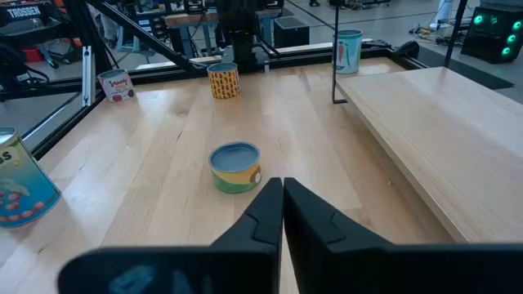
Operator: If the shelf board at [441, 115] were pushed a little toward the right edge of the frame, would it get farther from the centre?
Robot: yes
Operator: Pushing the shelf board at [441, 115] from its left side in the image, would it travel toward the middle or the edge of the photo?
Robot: the edge
